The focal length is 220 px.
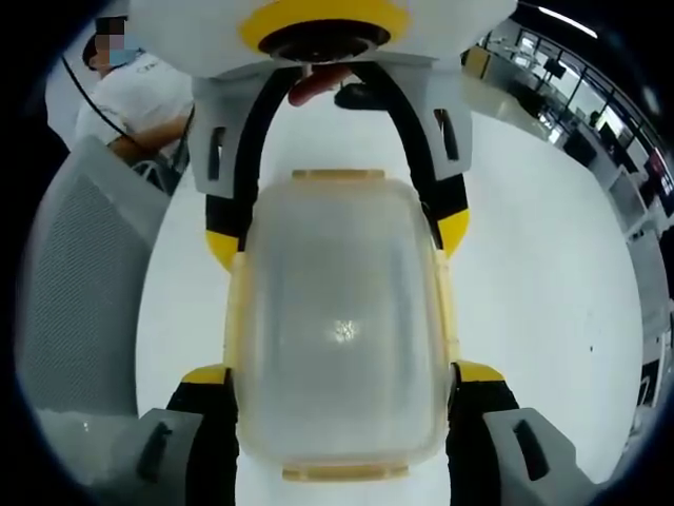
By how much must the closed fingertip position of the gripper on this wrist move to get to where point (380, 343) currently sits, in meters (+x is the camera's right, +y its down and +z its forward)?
(0.019, 0.007, 0.029)

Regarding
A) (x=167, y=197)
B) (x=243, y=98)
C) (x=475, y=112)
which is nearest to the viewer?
(x=243, y=98)

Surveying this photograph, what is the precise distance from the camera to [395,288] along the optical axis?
0.566 ft

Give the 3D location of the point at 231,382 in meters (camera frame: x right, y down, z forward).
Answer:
(-0.049, 0.055, 0.081)

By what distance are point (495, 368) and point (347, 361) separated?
14.1 centimetres

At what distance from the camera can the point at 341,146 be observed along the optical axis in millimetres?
257

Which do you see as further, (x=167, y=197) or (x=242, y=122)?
(x=167, y=197)

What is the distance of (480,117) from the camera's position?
336 millimetres

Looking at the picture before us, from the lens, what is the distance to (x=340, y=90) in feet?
0.978

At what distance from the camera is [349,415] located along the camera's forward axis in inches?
5.35

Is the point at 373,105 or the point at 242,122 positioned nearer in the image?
the point at 242,122

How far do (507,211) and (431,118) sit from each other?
9.17 inches

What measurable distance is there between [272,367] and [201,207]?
192 millimetres

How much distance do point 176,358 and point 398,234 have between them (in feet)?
0.771

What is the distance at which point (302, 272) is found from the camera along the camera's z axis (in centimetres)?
17.7

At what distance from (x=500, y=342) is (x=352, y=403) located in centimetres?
14.8

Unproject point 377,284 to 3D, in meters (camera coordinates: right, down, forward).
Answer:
(0.029, 0.019, 0.174)

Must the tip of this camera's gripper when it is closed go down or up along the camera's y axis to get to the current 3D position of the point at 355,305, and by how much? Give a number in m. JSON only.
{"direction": "up", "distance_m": 0.021}

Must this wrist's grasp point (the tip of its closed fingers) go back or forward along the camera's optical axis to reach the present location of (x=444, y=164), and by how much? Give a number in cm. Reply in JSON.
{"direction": "back", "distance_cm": 3.8}

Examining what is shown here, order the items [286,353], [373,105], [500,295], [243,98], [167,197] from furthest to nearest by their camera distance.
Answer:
[373,105] > [167,197] > [500,295] > [286,353] > [243,98]

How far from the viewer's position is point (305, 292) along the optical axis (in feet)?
0.564

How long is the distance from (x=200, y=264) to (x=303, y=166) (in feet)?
0.513

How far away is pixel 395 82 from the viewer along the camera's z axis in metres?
0.065

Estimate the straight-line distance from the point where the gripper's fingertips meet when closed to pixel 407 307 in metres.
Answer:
0.059

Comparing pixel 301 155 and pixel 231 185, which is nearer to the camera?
pixel 231 185

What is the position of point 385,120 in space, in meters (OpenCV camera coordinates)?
(0.070, -0.213, 0.289)

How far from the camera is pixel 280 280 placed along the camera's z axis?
174 millimetres
